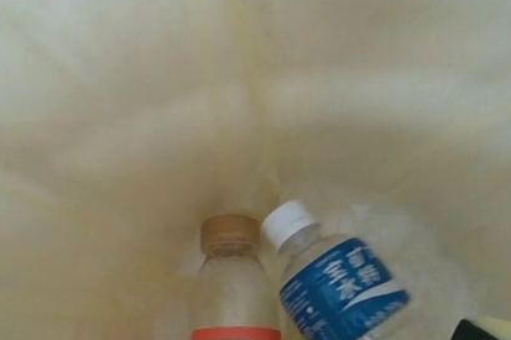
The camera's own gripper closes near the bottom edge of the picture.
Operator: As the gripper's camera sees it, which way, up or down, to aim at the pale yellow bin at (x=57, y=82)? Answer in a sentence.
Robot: In image space, the end effector points at the pale yellow bin at (x=57, y=82) after moving up.
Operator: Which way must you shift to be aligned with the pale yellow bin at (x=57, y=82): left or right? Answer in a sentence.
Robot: Measured against the claw, the pale yellow bin at (x=57, y=82) lies left.
